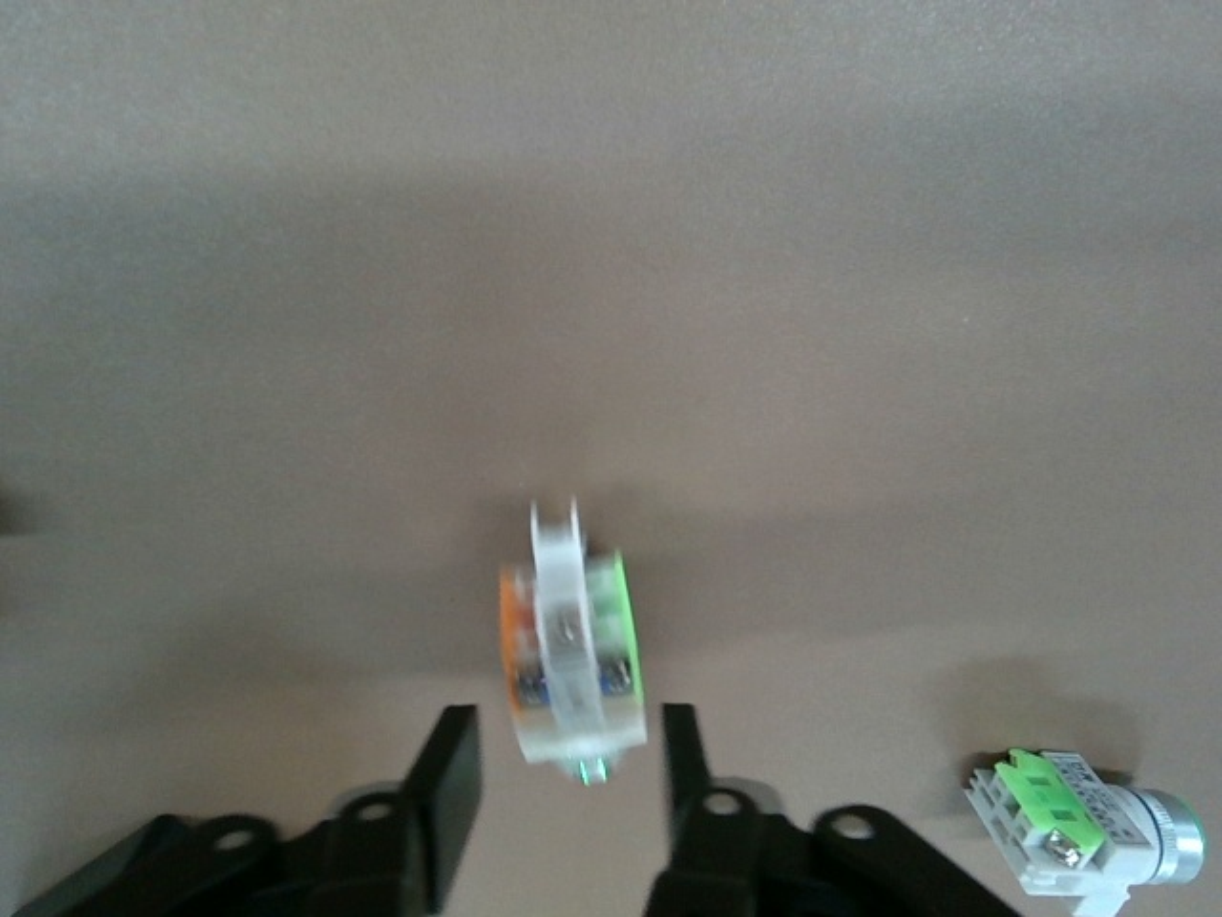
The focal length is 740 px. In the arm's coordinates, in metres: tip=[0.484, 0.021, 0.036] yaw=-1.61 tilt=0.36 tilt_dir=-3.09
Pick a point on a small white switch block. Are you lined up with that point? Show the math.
Small white switch block: pixel (566, 660)
Spot straight below the gripper: (570, 733)
Gap right in the picture ≈ -0.001 m
Gap up in the picture ≈ 0.019 m
Picture right, in the arm's axes = (cos(yaw), sin(yaw)) = (cos(-1.61), sin(-1.61)) = (-0.039, -0.999)
Picture up, in the arm's axes = (-sin(yaw), cos(yaw)) = (0.999, -0.039)
Move = gap right × picture right + gap up × picture up = -0.001 × (-0.039, -0.999) + 0.019 × (0.999, -0.039) = (0.019, 0.000) m
New position = tip + move = (0.484, 0.021) + (0.019, 0.000) = (0.503, 0.021) m
Length of the move = √(0.019² + 0.000²) = 0.019 m
Lined up (within 0.02 m)? 0.019 < 0.02, so yes
